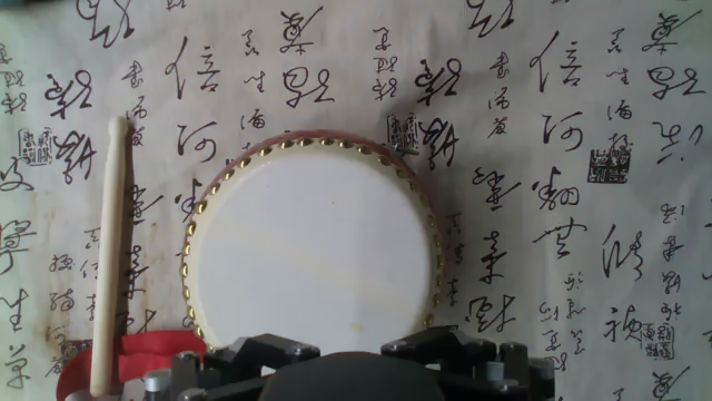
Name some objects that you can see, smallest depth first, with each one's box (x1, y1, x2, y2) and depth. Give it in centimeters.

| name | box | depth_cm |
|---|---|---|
| white drum | [180, 131, 445, 355] | 30.4 |
| red ribbon | [57, 331, 206, 401] | 40.8 |
| wooden drumstick | [90, 117, 128, 397] | 41.0 |

